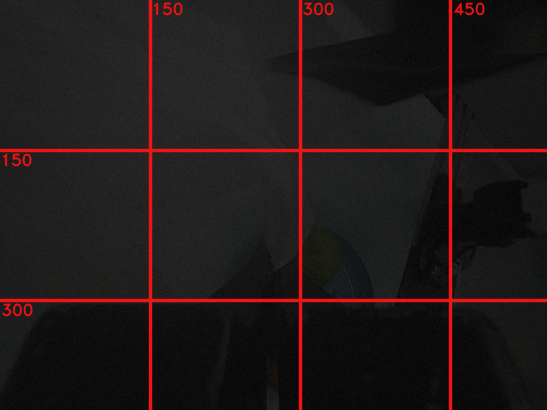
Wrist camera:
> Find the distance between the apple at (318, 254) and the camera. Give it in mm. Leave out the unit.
352
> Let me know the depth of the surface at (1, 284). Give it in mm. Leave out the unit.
263
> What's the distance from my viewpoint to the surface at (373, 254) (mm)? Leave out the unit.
493
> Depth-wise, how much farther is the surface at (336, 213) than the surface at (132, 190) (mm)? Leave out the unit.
159
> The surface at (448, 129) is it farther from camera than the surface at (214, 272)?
Yes
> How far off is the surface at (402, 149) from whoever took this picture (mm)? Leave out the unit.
583
